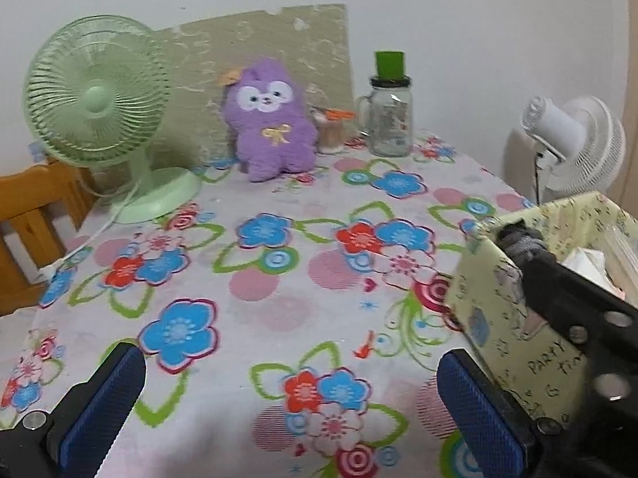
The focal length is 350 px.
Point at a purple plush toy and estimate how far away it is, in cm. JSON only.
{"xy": [264, 105], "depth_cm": 55.0}
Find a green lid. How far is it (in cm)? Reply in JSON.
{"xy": [392, 66], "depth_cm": 51.6}
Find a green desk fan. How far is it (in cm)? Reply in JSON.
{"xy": [95, 84], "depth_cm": 36.1}
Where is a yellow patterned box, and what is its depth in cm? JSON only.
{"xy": [528, 358], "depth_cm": 18.5}
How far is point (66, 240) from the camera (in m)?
0.697
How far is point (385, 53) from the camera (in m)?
0.512
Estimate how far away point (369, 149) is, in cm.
62.9
